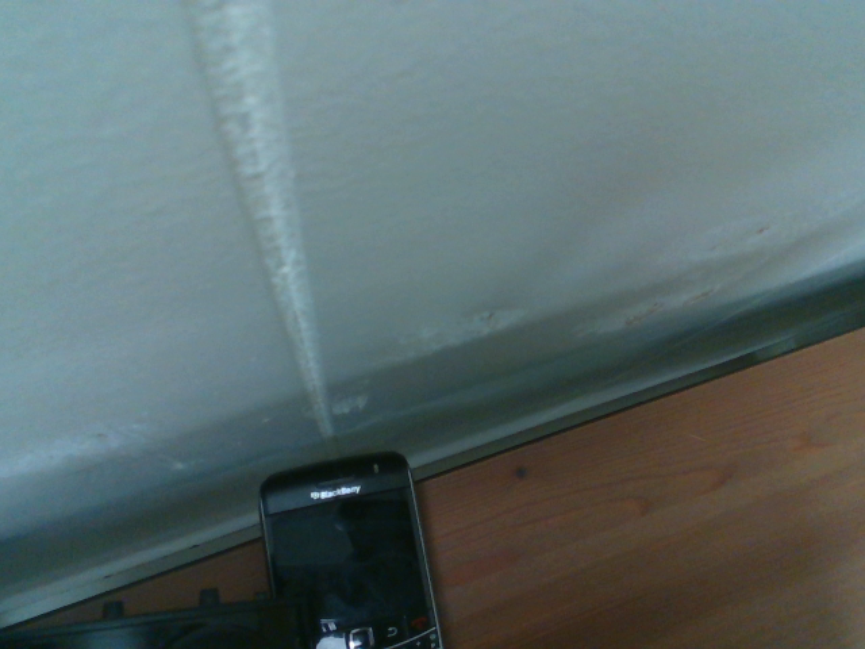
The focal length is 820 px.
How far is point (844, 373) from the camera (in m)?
0.369
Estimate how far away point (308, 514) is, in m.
0.305
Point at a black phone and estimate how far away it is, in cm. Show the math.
Location: (343, 540)
Edge pixels: (269, 576), (423, 547)
Size in pixels = √((423 − 269)² + (576 − 547)²) = 157 px
Physical size ≈ 5.7 cm
Depth = focal length × physical size ÷ size in pixels = 820 × 5.7 ÷ 157 = 29.8 cm
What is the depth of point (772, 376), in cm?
36.5
